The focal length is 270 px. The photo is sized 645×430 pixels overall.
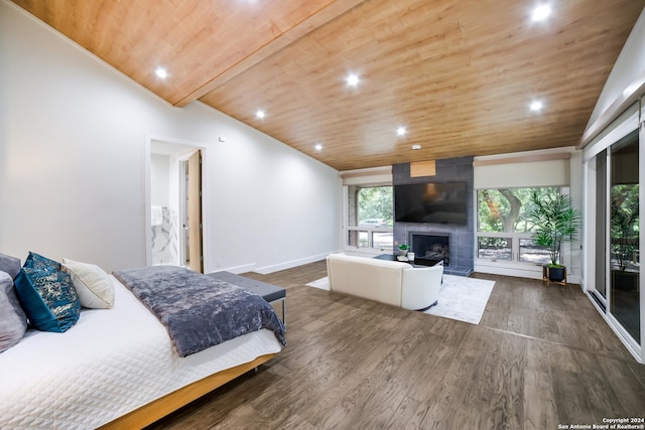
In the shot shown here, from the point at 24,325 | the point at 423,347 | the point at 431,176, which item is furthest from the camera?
the point at 431,176

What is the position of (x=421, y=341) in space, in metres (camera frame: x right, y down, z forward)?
(0.95, 1.22, 2.63)

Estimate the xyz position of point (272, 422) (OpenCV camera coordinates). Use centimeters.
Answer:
(-30, 127, 167)

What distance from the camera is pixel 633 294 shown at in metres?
2.70

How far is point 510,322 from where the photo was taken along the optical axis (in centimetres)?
318

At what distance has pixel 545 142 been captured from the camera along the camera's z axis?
4.68 m

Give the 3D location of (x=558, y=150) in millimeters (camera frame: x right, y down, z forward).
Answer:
(4155, -1134, 4820)

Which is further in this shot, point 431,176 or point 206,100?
point 431,176

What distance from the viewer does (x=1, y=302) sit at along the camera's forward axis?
55.7 inches

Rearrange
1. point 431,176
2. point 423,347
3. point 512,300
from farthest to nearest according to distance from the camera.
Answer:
point 431,176, point 512,300, point 423,347

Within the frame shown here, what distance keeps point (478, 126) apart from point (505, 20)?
211 centimetres

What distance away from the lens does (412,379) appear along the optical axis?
207cm

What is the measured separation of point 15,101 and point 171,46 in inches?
72.2

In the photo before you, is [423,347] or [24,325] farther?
[423,347]

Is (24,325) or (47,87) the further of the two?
(47,87)

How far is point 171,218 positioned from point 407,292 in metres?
5.15

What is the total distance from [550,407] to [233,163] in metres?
5.07

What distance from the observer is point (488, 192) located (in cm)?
571

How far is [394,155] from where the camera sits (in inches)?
241

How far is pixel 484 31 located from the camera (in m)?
2.58

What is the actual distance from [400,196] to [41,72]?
6251 millimetres

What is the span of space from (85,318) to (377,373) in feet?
6.85

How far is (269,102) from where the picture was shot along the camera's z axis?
4.33m
